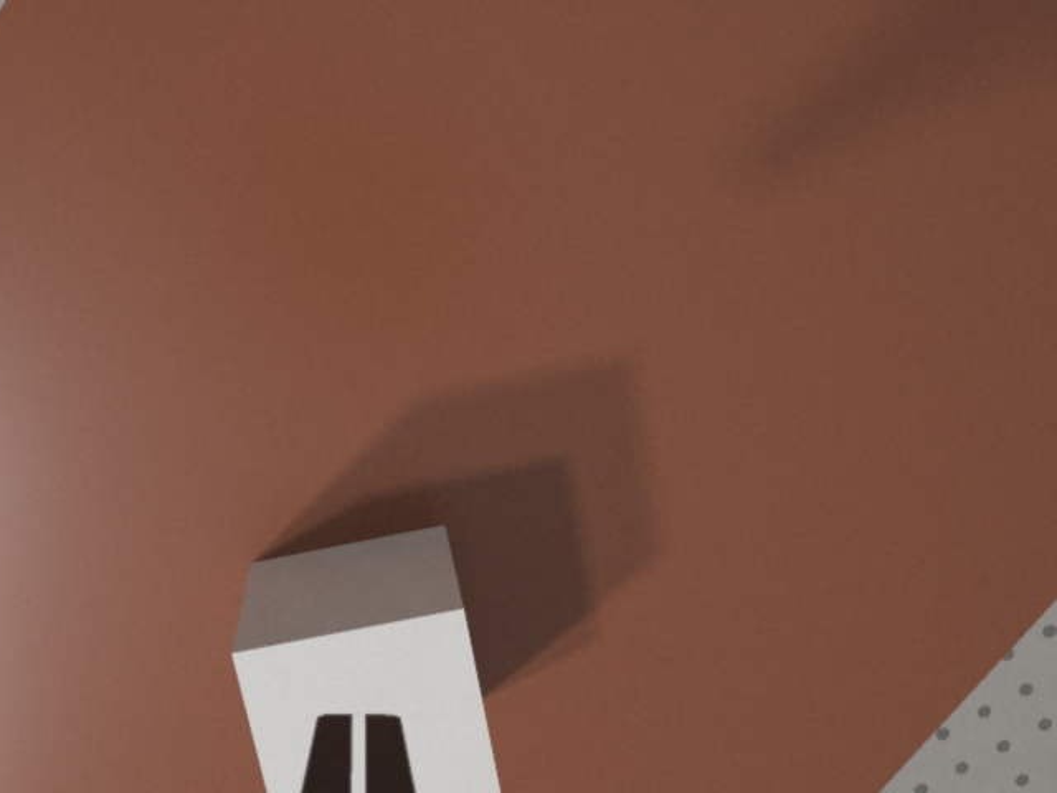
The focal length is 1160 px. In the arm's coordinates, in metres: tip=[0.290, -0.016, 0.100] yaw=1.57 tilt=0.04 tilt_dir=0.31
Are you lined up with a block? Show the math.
Block: pixel (364, 660)
Spot straight below the gripper: (353, 412)
Error right in the image ≈ 0.001 m
Error up in the image ≈ -0.029 m
Image right, in the arm's axes = (cos(yaw), sin(yaw)) = (cos(1.57), sin(1.57)) = (0.001, 1.000)
Image up, in the arm's axes = (-sin(yaw), cos(yaw)) = (-1.000, 0.001)
Move = error right * image right + error up * image up = 0.001 * (0.001, 1.000) + (-0.029) * (-1.000, 0.001) = (0.029, 0.001) m
New position = tip + move = (0.290, -0.016) + (0.029, 0.001) = (0.319, -0.015) m
Length of the move = sqrt(0.029^2 + 0.001^2) = 0.029 m
Lined up (within 0.02 m)? 0.029 >= 0.02, so no
